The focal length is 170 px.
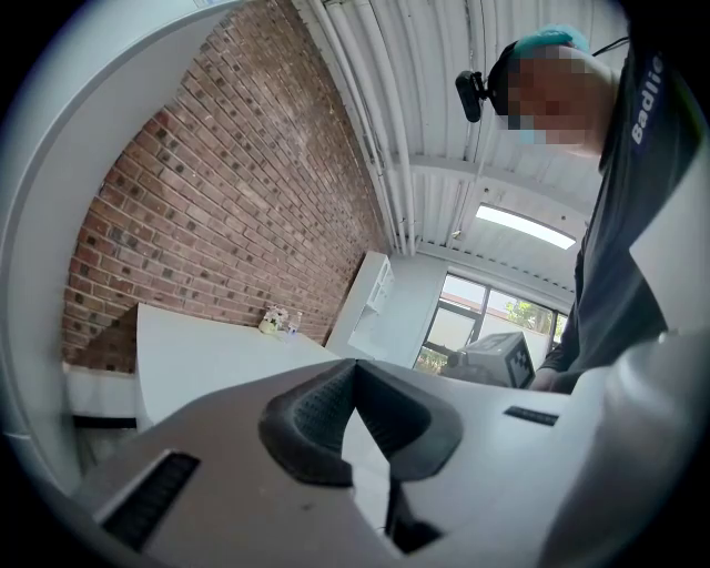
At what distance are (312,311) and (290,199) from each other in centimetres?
101.1

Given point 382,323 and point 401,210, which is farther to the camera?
point 382,323

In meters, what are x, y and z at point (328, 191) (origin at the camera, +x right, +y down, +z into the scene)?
(-0.211, -0.726, 1.256)

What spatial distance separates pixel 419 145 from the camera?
1.50m

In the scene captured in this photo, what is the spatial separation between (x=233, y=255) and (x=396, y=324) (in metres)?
2.76

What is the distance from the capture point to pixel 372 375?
0.299 feet

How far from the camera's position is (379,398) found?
0.08 meters

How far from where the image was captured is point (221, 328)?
0.72 meters

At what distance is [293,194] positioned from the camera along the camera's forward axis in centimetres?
97.5

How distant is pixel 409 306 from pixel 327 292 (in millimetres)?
1878

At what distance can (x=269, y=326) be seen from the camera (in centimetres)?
98.4

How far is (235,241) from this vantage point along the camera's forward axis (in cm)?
75.2

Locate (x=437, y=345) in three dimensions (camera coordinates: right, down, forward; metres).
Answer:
(1.679, 1.323, 3.075)

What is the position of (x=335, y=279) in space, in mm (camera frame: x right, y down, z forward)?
(-208, -18, 1782)

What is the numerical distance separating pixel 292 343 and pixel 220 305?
54.0cm

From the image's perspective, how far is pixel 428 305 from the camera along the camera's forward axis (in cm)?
296.8

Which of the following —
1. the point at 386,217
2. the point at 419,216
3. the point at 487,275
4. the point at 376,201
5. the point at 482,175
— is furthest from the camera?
the point at 487,275

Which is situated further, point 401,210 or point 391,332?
point 391,332

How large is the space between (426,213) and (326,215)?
2.01 meters

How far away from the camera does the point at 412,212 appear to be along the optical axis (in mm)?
2160

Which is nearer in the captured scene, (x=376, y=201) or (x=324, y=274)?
(x=324, y=274)

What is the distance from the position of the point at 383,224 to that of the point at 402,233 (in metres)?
0.36

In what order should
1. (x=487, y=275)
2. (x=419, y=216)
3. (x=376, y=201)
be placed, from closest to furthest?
(x=376, y=201), (x=419, y=216), (x=487, y=275)
